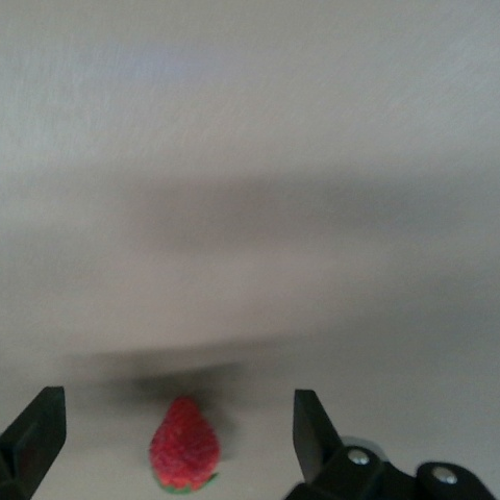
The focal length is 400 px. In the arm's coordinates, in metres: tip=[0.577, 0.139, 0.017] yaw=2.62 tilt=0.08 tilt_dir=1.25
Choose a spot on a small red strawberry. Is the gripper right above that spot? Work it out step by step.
Small red strawberry: at (184, 445)
Where the gripper would land: (185, 370)
Gap right in the image ~ 0.000 m
Gap up in the image ~ -0.023 m
Image right, in the arm's axes = (cos(yaw), sin(yaw)) = (cos(2.62), sin(2.62)) = (-0.867, 0.498)
Image up, in the arm's axes = (-sin(yaw), cos(yaw)) = (-0.498, -0.867)
Move = gap right * image right + gap up * image up = 0.000 * (-0.867, 0.498) + (-0.023) * (-0.498, -0.867) = (0.011, 0.020) m
Target = tip + move = (0.577, 0.139) + (0.011, 0.020) = (0.588, 0.159) m
Length of the move = sqrt(0.011**2 + 0.020**2) = 0.023 m
Lined up (within 0.02 m)? 0.023 >= 0.02, so no
